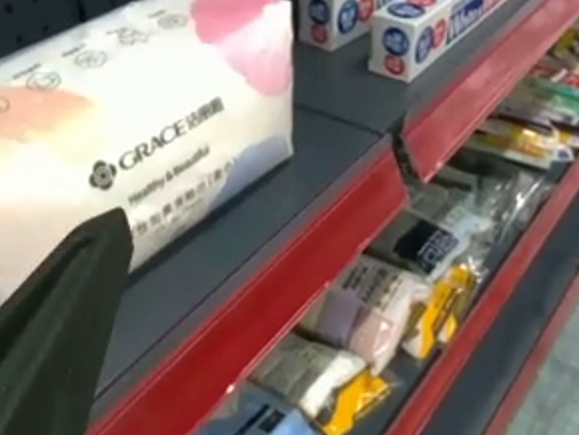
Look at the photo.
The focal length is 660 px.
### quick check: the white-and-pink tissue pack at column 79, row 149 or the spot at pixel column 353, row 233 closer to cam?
Pretty sure it's the white-and-pink tissue pack at column 79, row 149.

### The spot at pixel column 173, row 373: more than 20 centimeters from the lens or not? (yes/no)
Yes.

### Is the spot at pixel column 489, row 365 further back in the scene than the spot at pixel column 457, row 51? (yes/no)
Yes.

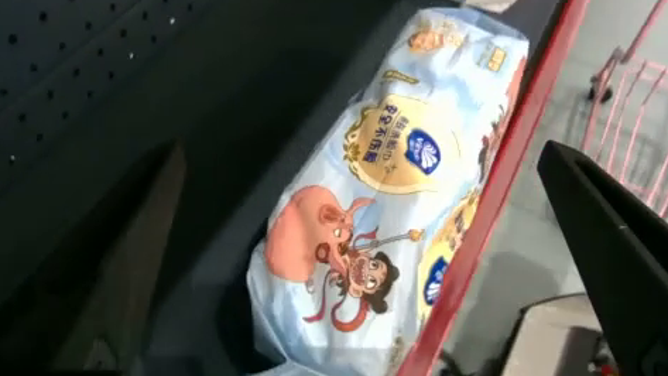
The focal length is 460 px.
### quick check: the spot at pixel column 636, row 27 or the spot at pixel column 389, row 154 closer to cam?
Pretty sure it's the spot at pixel column 389, row 154.

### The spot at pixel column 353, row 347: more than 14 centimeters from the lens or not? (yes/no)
Yes.

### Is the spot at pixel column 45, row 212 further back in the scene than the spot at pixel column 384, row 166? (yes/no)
Yes.

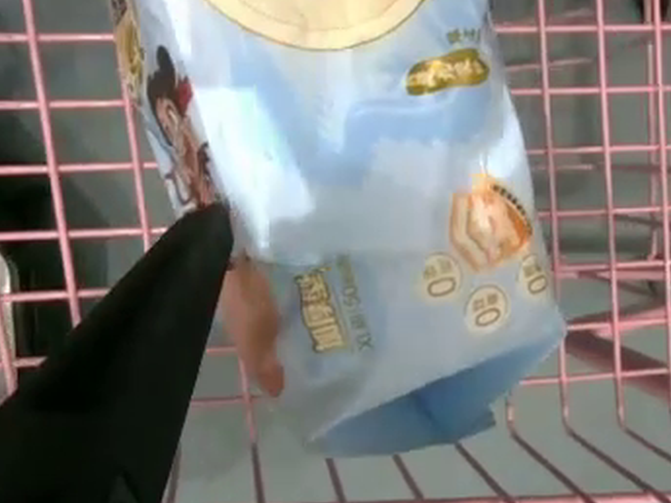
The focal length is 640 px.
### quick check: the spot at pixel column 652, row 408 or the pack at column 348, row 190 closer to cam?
Pretty sure it's the pack at column 348, row 190.

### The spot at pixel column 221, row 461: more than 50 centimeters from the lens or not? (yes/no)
Yes.

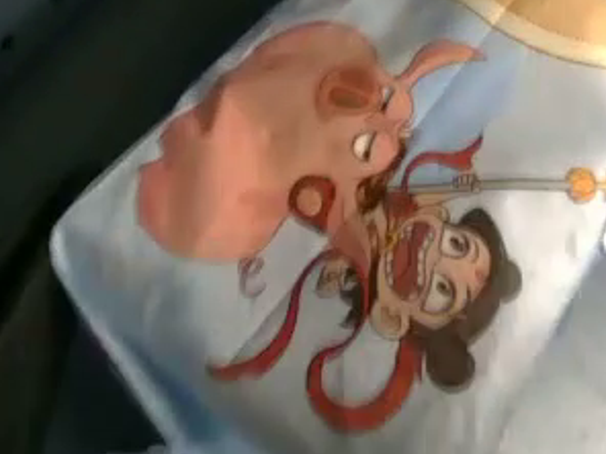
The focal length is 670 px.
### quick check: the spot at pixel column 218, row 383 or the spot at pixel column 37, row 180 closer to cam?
Pretty sure it's the spot at pixel column 218, row 383.

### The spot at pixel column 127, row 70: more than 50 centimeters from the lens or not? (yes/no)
No.

